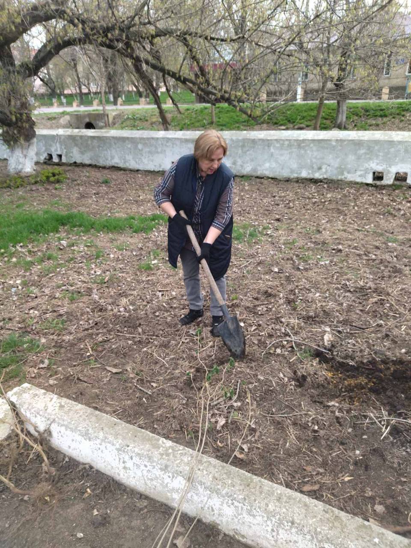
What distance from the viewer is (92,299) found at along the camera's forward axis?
4.56m

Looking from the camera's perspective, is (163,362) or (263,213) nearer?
(163,362)

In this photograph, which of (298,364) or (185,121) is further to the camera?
(185,121)

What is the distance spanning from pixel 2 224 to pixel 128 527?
5.88 m

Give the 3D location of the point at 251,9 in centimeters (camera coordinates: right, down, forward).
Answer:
(82, -476, 703)

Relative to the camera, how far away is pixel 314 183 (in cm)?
814

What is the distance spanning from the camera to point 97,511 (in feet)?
7.40

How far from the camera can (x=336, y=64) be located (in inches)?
319

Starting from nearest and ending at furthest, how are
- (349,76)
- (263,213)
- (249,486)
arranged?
(249,486), (263,213), (349,76)

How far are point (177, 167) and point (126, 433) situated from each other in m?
2.03

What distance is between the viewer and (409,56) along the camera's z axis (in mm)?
7672

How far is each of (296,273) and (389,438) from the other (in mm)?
2492

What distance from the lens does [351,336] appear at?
141 inches

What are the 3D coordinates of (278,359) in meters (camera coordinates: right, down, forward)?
(0.63, 0.74, 3.35)

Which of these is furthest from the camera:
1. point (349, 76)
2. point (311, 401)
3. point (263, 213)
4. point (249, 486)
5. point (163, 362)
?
point (349, 76)

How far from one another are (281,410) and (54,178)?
8.62m

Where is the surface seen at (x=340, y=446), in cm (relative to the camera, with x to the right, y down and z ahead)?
(88, 113, 256)

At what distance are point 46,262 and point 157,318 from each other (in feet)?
7.88

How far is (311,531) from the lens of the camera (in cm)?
184

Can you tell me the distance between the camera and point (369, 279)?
453 cm

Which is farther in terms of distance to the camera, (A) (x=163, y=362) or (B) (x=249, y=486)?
(A) (x=163, y=362)

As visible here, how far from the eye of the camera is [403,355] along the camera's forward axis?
3.25 meters

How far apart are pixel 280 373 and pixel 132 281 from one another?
8.02 ft
